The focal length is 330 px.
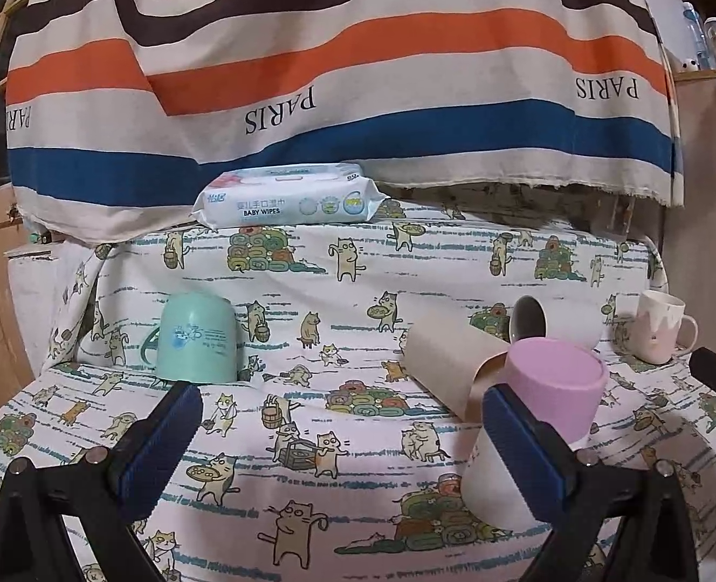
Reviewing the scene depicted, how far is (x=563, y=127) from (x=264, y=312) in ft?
1.49

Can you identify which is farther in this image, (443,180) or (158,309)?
(443,180)

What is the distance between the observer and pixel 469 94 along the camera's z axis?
36.2cm

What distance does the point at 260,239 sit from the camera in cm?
35.4

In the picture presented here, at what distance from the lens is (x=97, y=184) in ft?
0.93

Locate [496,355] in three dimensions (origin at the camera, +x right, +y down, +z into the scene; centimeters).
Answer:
(11.1, 5.1, 24.7)

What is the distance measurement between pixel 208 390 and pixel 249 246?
0.16m

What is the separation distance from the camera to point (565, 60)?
31.4 centimetres

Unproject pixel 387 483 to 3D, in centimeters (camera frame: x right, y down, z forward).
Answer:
(2.2, 13.3, 20.3)

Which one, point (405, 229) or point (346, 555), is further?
point (405, 229)

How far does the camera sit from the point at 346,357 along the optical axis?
383mm

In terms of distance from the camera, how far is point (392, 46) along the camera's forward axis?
344 millimetres

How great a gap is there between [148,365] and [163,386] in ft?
0.16

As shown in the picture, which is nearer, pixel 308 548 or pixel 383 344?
pixel 308 548

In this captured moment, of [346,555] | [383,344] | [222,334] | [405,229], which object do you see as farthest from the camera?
[383,344]

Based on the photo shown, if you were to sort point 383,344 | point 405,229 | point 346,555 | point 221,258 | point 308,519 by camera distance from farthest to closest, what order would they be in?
point 383,344 > point 405,229 > point 221,258 > point 308,519 > point 346,555

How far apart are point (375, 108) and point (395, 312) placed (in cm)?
26.4

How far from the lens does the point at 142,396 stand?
0.901ft

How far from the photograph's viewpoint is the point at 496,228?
15.88 inches

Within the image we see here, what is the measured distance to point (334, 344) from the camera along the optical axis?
15.71 inches

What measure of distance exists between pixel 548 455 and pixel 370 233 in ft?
1.05

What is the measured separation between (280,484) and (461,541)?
0.13m

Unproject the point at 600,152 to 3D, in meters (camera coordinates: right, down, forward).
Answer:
(0.384, -0.214, 0.383)
